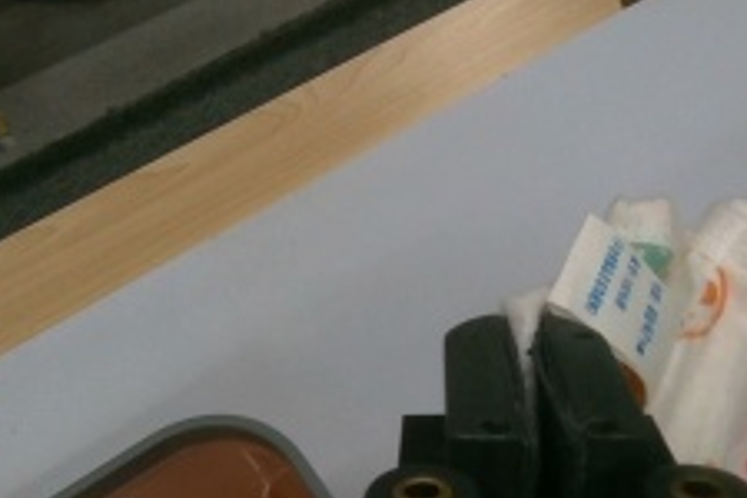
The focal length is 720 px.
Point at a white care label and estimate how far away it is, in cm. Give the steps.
Location: (612, 293)
Endpoints: (569, 256), (672, 344)
Span in pixels = √((672 - 569)² + (344 - 256)²) = 135 px
Actual span ≈ 2.6 cm
Distance from the camera = focal length × actual span / span in pixels = 720 × 2.6 / 135 = 13.9 cm
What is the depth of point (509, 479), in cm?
8.2
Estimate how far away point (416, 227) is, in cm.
38.6
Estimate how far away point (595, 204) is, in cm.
38.8
